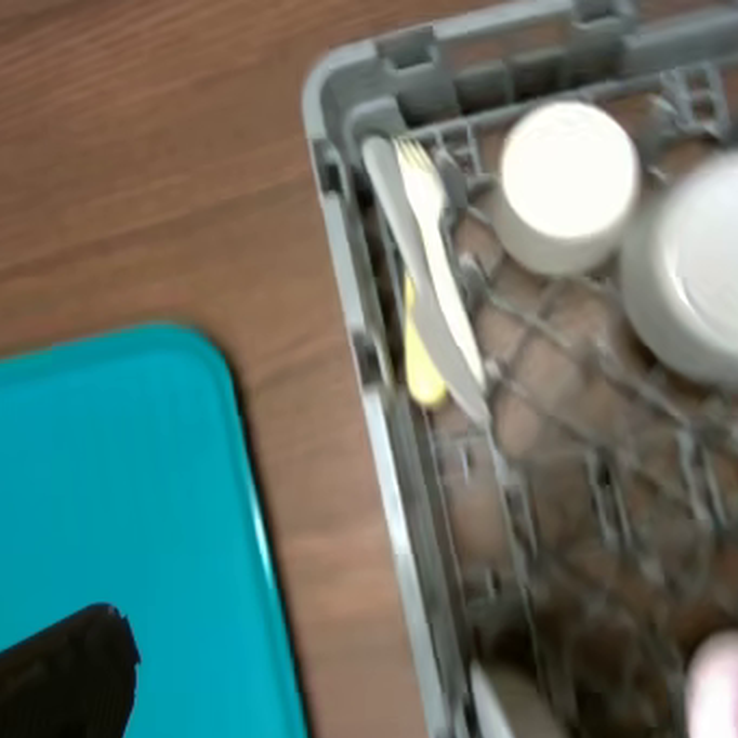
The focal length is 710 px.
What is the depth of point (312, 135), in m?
0.335
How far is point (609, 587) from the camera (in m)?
0.399
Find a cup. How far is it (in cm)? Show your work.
Position in the image: (570, 182)
Edges: (498, 178), (637, 199)
Apparent span = √((637 − 498)² + (199 − 178)²) = 141 px
Physical span ≈ 6.0 cm
Distance = focal length × physical span / apparent span = 710 × 6.0 / 141 = 30.2 cm
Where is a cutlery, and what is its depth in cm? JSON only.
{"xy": [427, 284], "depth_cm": 37.3}
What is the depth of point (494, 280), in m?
0.414
